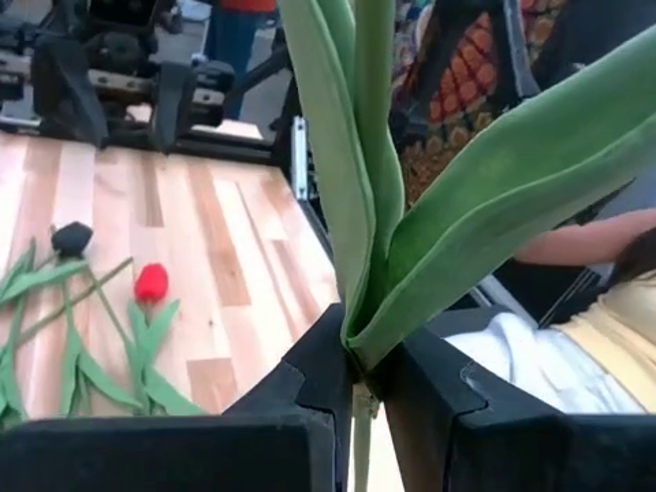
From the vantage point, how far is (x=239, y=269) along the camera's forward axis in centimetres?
58.0

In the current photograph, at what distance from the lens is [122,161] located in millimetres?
689

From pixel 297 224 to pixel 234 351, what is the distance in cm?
29.1

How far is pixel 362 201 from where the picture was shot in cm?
8.6

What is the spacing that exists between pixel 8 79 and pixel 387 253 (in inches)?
13.22

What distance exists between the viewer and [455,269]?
0.260 feet

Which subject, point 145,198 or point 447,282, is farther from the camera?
point 145,198

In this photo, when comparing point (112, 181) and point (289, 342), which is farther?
point (112, 181)

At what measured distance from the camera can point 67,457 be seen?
0.036 metres

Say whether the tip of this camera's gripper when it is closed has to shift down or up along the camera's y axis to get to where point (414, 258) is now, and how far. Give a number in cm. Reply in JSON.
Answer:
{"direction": "up", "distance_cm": 1.8}

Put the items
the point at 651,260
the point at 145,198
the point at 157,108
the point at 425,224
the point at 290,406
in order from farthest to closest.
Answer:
the point at 651,260
the point at 145,198
the point at 157,108
the point at 425,224
the point at 290,406

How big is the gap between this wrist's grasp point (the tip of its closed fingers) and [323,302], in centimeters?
48.1

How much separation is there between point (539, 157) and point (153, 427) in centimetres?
7.4

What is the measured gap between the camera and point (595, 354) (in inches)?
25.88

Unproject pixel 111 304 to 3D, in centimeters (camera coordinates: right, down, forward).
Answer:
(-22.9, 6.1, 46.4)

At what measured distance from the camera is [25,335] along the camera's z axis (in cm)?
40.2

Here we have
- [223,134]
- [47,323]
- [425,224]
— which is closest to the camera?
[425,224]

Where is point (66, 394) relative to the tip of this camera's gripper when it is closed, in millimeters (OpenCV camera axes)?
(-229, 104, 255)

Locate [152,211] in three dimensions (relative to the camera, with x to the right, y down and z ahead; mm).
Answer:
(-246, -49, 616)

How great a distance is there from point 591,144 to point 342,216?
0.151 ft

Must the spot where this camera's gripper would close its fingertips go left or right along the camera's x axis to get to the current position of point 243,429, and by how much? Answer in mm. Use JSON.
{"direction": "left", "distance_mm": 16}

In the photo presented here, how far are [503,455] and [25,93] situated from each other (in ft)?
1.243

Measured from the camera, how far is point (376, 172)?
0.287 ft

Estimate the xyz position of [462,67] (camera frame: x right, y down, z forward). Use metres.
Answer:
(0.772, -1.025, 2.547)

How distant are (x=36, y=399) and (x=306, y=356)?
1.265 feet

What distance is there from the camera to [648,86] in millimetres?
70
